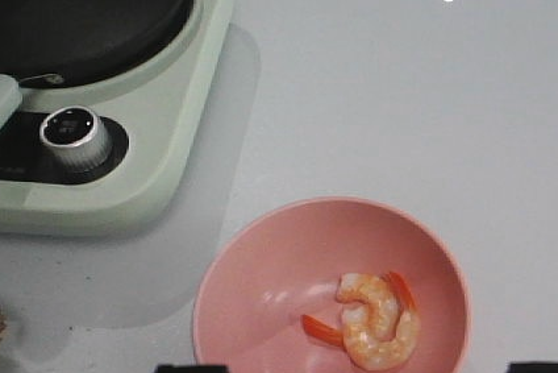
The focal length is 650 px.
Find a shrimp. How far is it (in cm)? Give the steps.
Pixel: (374, 353)
Endpoints: (356, 308), (387, 369)
Size in the image = sqrt((387 - 356)^2 + (369 - 308)^2) = 68 px
True size: about 3.7 cm
Depth = focal length * true size / size in the image = 650 * 3.7 / 68 = 35.4 cm
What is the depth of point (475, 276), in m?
0.388
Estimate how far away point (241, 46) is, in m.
0.505
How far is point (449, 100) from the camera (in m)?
0.468
